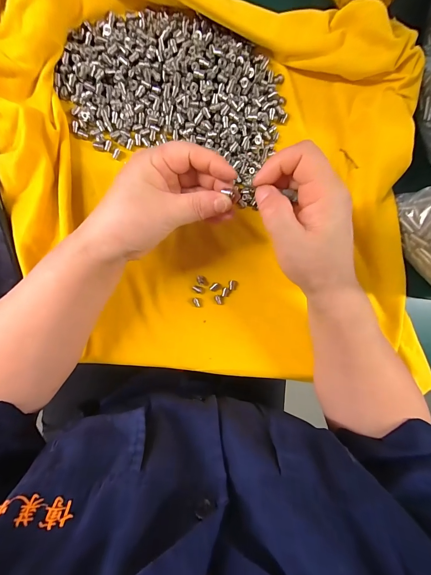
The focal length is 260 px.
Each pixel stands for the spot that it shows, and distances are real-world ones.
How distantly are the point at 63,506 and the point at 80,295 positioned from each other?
0.134 metres

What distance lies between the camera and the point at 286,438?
0.710 feet

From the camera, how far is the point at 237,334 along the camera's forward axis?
0.955ft

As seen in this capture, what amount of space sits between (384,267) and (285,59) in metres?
0.240

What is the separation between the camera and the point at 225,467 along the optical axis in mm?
203

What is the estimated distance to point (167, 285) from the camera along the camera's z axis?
0.924 feet

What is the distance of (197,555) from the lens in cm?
14.1

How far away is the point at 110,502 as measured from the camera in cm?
16.1

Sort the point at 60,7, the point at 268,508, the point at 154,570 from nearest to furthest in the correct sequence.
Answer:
the point at 154,570, the point at 268,508, the point at 60,7

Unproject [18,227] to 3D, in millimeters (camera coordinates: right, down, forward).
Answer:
(-187, -57, 251)

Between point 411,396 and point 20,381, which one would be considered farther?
point 411,396

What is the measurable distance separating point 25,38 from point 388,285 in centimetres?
41.9

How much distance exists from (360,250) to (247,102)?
0.195 metres

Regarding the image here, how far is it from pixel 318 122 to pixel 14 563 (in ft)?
1.335

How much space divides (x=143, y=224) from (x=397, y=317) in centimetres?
28.3

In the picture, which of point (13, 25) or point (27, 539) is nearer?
point (27, 539)

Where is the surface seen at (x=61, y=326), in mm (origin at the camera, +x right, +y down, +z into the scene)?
(-122, 31, 209)

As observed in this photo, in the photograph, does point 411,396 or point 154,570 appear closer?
point 154,570

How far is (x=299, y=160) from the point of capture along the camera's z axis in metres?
0.170

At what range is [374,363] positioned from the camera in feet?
0.764

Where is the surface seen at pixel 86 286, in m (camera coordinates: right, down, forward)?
(-0.100, 0.000, 0.206)

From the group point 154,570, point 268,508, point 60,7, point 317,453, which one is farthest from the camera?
point 60,7

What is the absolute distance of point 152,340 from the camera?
0.285m
